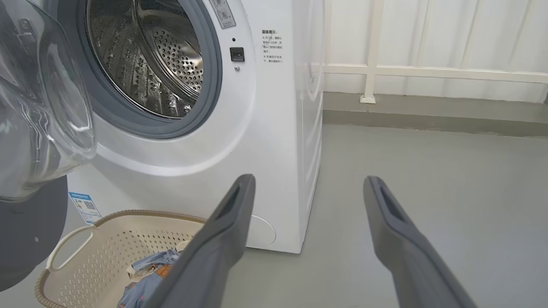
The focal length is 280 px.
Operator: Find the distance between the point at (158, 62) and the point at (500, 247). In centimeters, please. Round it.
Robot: 91 centimeters
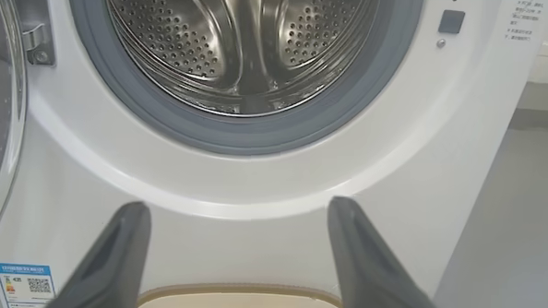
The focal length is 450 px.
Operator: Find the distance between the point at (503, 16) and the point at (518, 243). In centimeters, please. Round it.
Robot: 61 centimeters
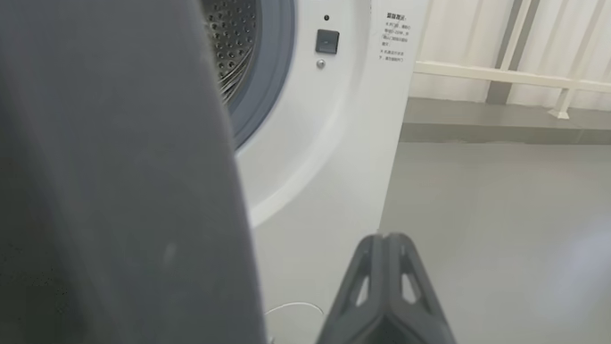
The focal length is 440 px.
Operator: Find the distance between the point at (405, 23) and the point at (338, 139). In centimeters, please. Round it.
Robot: 14 centimeters
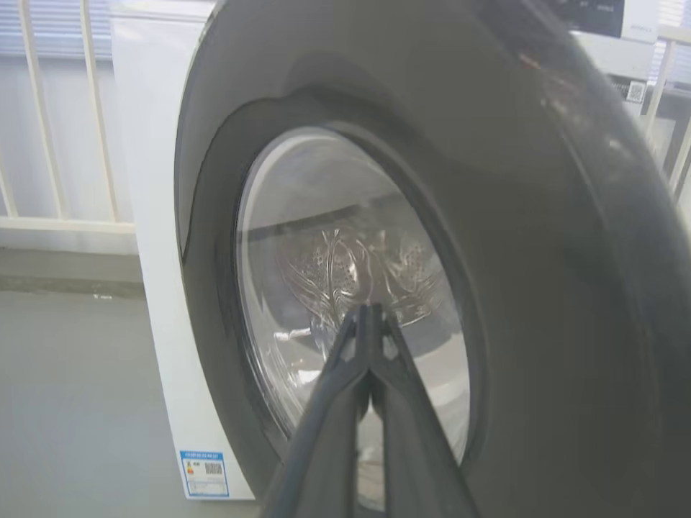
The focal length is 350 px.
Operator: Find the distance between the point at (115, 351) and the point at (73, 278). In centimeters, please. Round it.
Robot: 45 centimeters
